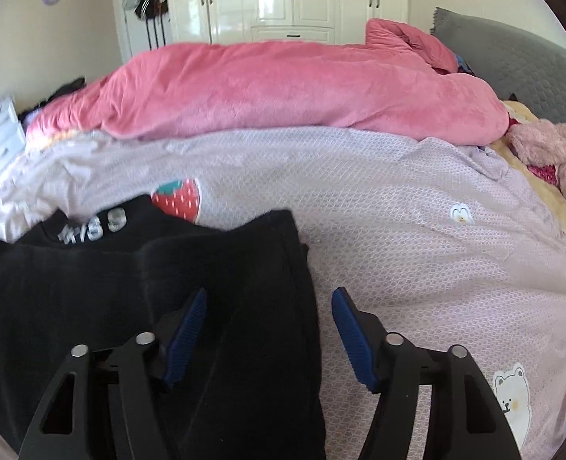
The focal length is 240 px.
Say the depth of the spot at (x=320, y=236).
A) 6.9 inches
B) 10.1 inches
A) 6.9 inches
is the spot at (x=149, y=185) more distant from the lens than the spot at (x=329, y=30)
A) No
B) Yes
A) No
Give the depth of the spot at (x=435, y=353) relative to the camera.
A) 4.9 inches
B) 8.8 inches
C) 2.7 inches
C) 2.7 inches
